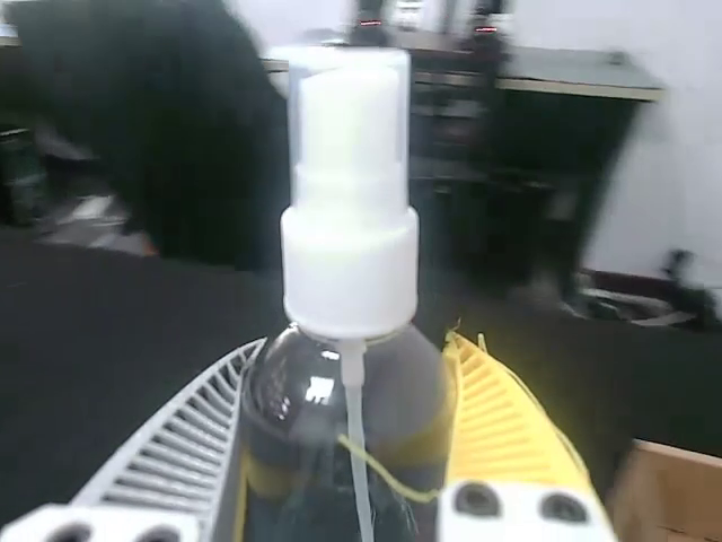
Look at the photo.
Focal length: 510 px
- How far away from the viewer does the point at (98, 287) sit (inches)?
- Its depth is about 17.0 inches.
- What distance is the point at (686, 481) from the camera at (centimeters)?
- Depth: 24.8 centimeters.
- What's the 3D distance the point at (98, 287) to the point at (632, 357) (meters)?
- About 0.429 meters.
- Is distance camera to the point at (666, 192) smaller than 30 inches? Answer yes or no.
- No.
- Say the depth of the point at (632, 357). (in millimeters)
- 387 millimeters.
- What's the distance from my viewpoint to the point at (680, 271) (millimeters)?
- About 1665 millimeters.
